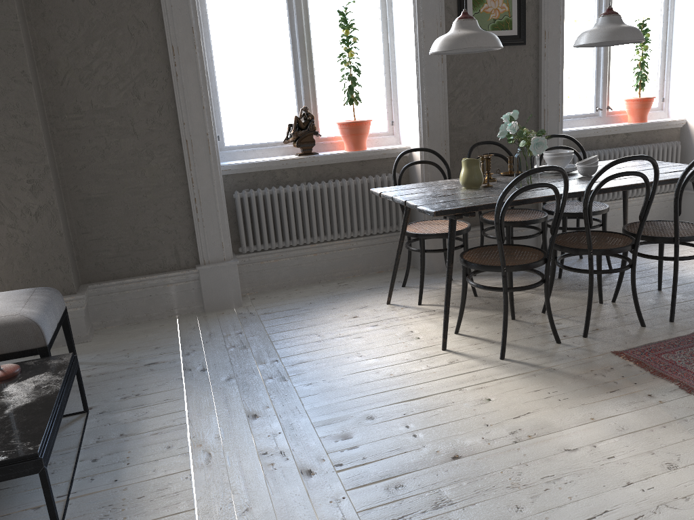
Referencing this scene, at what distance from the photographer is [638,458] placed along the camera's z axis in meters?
2.06

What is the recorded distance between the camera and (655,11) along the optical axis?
9148mm

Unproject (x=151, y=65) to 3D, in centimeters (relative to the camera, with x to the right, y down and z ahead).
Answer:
(-128, -113, 347)

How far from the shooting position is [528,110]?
4.35 metres

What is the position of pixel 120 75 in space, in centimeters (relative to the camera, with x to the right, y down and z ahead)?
(-144, -106, 343)

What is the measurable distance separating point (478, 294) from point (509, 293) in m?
0.55

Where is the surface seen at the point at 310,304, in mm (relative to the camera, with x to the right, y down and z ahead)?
(-405, 286, 3864)

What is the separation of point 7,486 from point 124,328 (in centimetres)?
159

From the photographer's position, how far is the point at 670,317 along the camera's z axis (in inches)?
125

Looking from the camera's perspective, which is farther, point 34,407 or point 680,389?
point 680,389

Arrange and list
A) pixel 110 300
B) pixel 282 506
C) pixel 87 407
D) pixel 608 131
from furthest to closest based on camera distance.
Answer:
1. pixel 608 131
2. pixel 110 300
3. pixel 87 407
4. pixel 282 506

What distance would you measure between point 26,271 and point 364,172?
2.20m

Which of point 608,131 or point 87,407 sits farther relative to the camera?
point 608,131

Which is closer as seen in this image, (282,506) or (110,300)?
(282,506)

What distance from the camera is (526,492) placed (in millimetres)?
1927

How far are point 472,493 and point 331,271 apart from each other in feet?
8.43

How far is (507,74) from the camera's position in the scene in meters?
4.23

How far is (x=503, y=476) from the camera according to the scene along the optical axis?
2.02 metres

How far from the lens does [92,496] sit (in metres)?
2.07

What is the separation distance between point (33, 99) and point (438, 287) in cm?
260

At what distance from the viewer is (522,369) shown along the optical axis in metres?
2.77

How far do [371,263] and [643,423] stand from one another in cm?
247

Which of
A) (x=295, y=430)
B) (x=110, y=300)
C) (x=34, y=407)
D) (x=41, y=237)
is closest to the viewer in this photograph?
(x=34, y=407)
